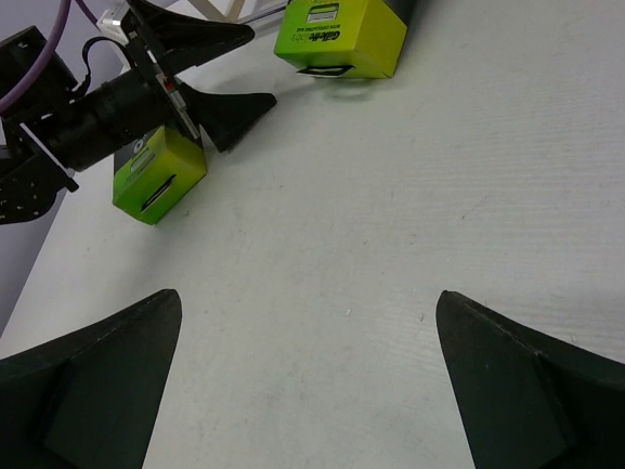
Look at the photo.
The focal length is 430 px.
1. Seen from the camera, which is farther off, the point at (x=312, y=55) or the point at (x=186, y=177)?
The point at (x=186, y=177) is further away.
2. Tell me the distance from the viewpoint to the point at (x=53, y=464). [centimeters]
Close to 7.7 cm.
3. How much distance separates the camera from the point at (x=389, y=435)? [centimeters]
It's roughly 24.3 cm from the lens.
